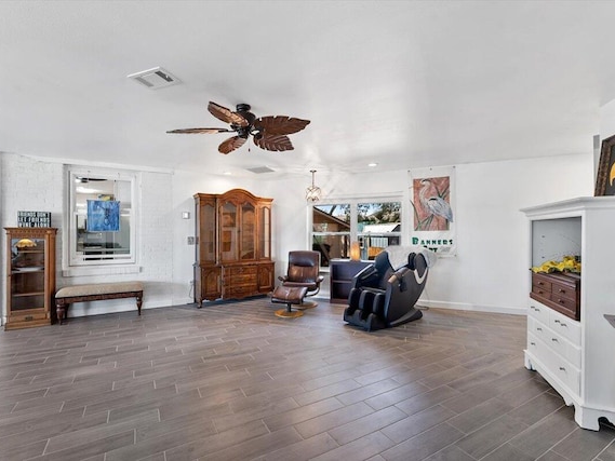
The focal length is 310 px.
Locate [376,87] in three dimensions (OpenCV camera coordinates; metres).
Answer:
(0.58, -1.21, 2.63)

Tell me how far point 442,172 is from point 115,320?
20.1 feet

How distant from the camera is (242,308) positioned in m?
5.56

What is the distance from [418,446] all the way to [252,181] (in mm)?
5868

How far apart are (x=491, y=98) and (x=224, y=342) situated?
388 centimetres

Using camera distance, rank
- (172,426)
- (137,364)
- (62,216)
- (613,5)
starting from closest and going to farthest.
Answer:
(613,5)
(172,426)
(137,364)
(62,216)

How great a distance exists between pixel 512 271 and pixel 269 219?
15.0 feet

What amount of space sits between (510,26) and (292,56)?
134 centimetres

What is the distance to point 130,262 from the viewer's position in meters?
5.48

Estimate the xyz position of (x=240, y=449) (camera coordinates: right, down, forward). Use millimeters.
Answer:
(-423, 1375, 1903)

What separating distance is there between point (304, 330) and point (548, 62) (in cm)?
374

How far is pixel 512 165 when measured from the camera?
5.26 meters

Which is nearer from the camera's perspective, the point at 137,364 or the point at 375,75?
the point at 375,75

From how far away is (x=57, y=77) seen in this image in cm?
232

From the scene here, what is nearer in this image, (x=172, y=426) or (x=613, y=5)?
(x=613, y=5)

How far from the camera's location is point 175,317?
4.92 meters

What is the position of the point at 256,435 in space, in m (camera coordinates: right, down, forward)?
(-0.34, 1.38, 2.04)

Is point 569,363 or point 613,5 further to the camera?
point 569,363

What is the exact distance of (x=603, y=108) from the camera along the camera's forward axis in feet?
9.99

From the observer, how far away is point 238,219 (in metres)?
6.17

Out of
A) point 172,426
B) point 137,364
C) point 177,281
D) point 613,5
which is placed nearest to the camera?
point 613,5

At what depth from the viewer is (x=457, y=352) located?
11.6ft

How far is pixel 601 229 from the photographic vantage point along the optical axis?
86.2 inches
